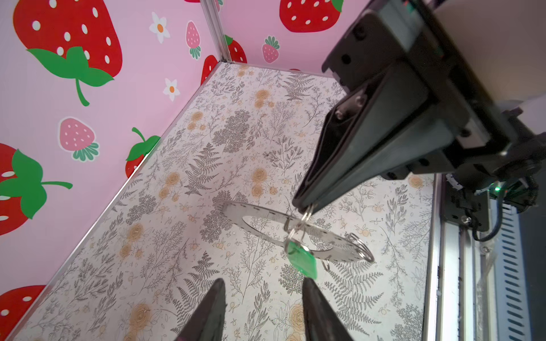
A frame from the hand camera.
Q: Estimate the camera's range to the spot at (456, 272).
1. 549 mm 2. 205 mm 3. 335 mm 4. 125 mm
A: 3. 335 mm
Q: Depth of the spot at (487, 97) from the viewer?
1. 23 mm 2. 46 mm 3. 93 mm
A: 3. 93 mm
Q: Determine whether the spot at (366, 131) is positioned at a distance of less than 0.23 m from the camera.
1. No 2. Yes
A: 2. Yes
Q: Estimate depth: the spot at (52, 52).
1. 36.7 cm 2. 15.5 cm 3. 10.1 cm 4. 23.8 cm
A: 1. 36.7 cm
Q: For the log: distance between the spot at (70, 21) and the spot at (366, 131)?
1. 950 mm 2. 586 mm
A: 2. 586 mm
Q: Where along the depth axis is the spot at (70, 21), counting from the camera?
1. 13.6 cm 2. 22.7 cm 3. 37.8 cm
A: 3. 37.8 cm
